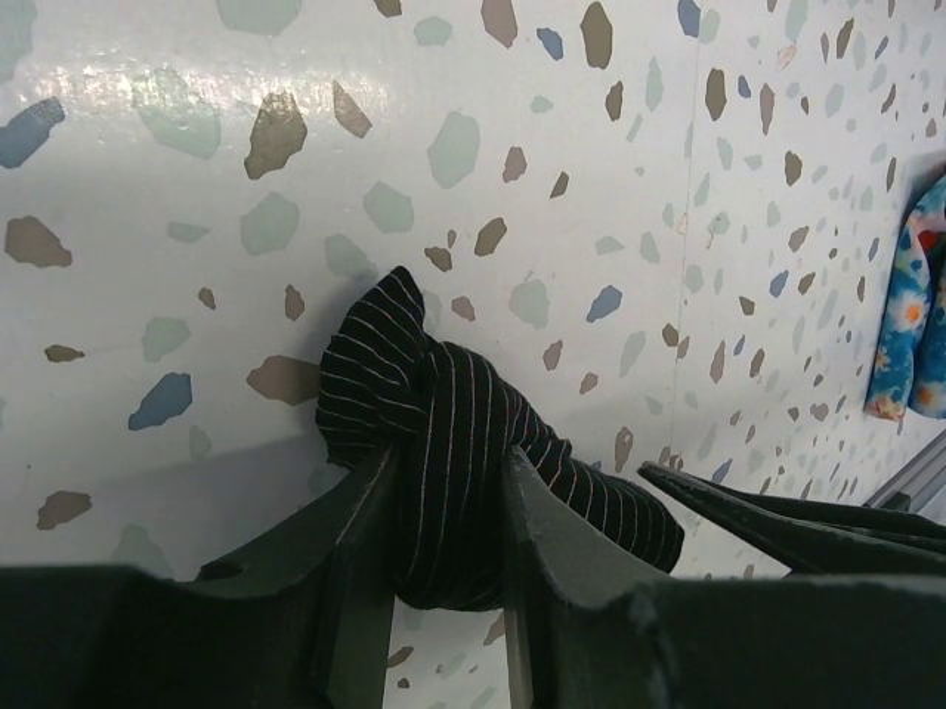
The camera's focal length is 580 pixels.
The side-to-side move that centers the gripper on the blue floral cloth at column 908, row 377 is 0.309 m to the right.
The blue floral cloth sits 0.401 m from the camera.
